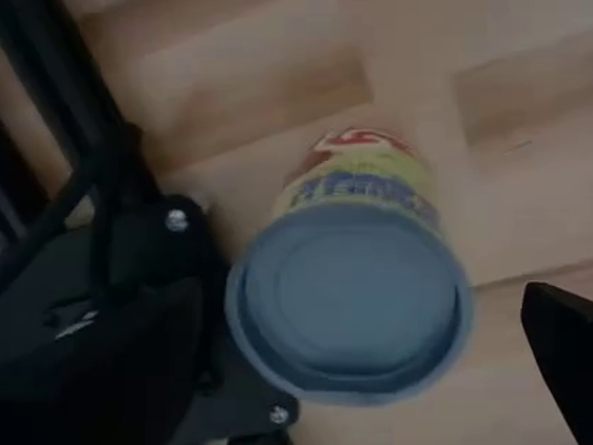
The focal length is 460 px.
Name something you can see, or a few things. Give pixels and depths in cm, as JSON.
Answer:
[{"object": "yellow-green can", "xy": [350, 302], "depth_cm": 12.6}]

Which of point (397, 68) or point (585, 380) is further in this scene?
point (397, 68)

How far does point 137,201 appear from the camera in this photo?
0.203 metres

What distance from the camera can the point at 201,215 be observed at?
0.195 metres

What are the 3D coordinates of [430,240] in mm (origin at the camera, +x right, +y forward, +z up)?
(33, 110, -4)

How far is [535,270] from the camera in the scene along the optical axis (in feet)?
0.645

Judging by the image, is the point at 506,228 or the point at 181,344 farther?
the point at 506,228

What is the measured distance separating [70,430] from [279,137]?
0.148 metres

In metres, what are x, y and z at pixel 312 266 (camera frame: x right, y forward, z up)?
(0.004, 0.122, -0.012)

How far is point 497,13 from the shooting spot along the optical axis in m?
0.159

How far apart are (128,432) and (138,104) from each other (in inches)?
6.13

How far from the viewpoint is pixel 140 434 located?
0.264 ft

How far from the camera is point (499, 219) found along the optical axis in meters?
0.190

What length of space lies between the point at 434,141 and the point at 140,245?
130mm

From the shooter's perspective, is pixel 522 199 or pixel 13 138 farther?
pixel 13 138

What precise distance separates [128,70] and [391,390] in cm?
16.1

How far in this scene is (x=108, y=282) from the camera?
0.667ft

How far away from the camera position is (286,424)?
0.739 feet
